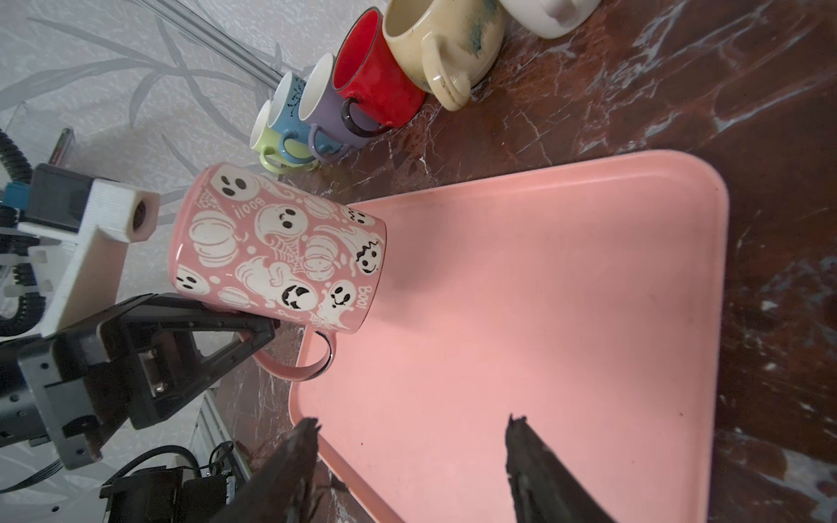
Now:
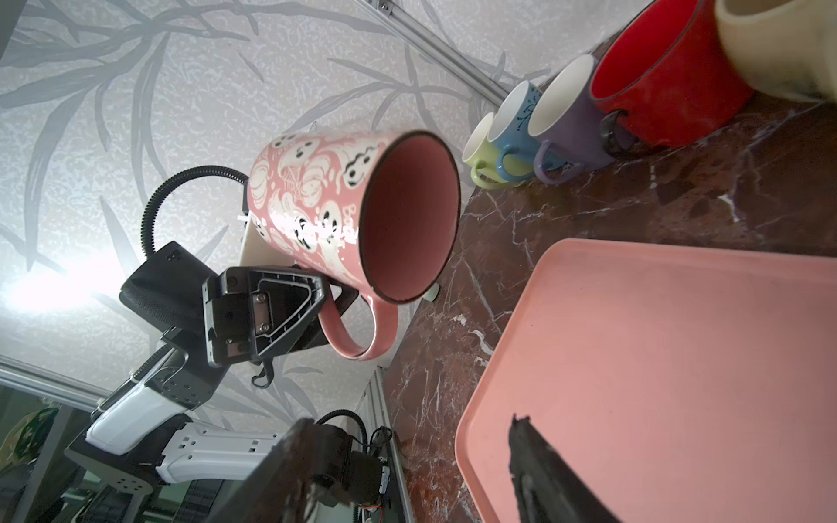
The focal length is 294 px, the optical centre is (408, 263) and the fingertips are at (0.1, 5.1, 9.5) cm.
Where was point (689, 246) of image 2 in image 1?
[407, 193]
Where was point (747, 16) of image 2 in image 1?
[394, 37]
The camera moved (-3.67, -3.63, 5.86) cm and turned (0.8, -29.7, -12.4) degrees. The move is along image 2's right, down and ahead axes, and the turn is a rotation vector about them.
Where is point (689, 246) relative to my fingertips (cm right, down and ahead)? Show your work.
Same point in image 1: (407, 193)
Lens distortion: small
Without the rotation = (407, 193) rotated by (-0.8, 29.7, 12.4) degrees = (591, 206)
Parallax in x = 591 - 689 = -98 px
Pixels from centre = 591 - 408 = 183 px
Depth = (focal length * move right - pixels from centre * move ahead) / parallax = (294 * (-3.67) - 183 * 5.86) / (-98) = (-1078.98 - 1072.38) / (-98) = -2151.36 / (-98) = 22.0 cm
Right of the camera = (x - centre x) * depth / focal length = (689 - 408) * 22.0 / 294 = 21.0 cm
Down from the camera = (y - centre y) * depth / focal length = (246 - 263) * 22.0 / 294 = -1.3 cm
From the fingertips = (right, down, depth) - fingertips = (21.0, -1.3, 22.0) - (0.1, 5.1, 9.5) = (20.9, -6.4, 12.5) cm
Would closing now pinch that exact spot? no
